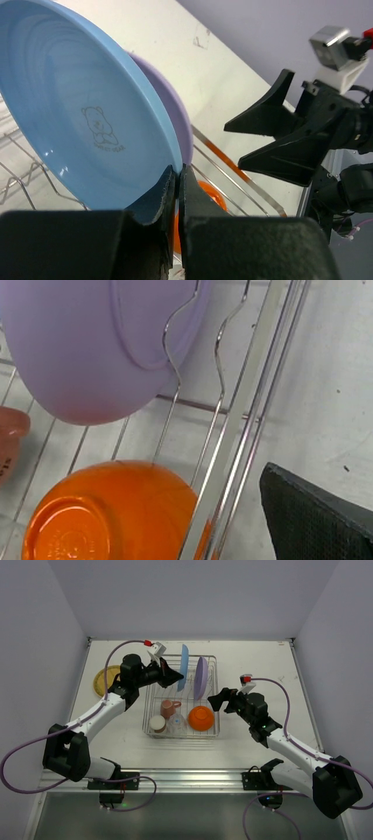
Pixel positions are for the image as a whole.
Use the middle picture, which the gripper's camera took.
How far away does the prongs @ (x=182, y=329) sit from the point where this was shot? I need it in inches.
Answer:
10.4 in
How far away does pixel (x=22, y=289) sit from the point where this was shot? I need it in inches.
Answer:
6.2 in
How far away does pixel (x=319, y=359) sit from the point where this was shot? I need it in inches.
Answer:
11.6 in
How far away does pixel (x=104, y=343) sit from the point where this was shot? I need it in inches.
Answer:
7.5 in
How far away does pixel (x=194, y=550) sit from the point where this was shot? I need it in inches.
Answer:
7.3 in
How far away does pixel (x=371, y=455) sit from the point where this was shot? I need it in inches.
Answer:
10.4 in
